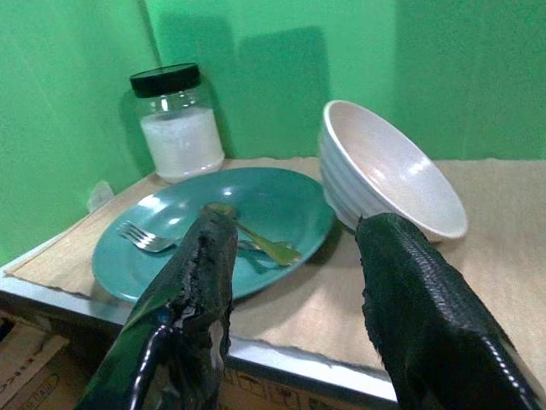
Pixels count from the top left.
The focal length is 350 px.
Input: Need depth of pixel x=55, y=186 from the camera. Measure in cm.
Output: 45.7
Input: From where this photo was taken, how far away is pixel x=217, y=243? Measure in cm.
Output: 8.4
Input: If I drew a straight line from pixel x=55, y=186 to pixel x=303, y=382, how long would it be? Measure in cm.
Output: 40.8
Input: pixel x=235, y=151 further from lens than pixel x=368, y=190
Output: Yes
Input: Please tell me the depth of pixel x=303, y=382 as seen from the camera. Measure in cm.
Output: 22.7
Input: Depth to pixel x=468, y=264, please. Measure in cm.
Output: 28.3
